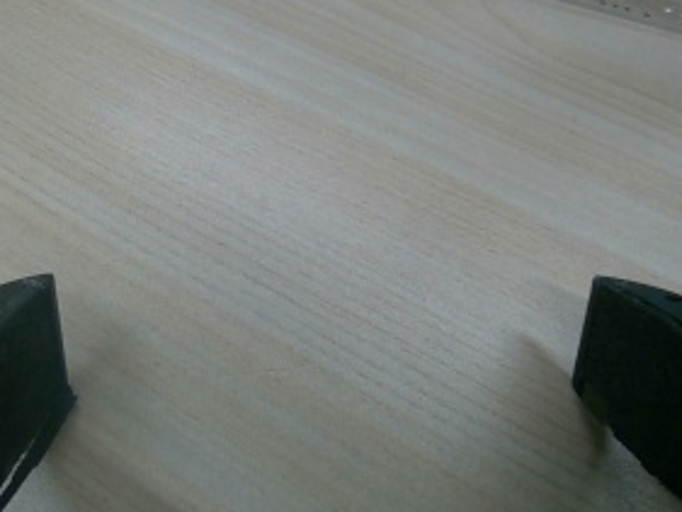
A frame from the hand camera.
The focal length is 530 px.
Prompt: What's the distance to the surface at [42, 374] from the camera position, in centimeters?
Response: Around 6.9cm

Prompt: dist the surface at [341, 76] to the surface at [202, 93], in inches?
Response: Around 1.4in

